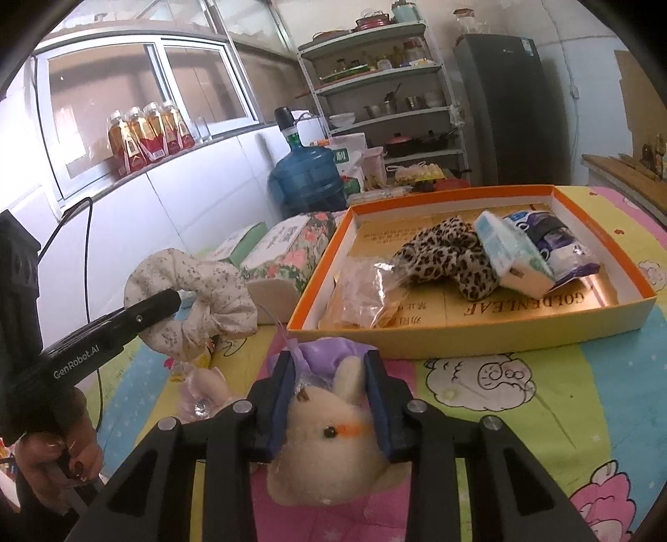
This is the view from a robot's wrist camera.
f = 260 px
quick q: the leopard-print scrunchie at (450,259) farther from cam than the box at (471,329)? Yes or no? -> yes
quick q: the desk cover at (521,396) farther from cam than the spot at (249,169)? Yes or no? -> no
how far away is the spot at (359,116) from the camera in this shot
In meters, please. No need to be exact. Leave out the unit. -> 1.68
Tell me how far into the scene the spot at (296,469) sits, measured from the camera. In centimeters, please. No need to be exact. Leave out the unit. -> 8
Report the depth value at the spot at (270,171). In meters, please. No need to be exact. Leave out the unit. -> 0.98
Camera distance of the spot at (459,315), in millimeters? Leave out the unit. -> 176
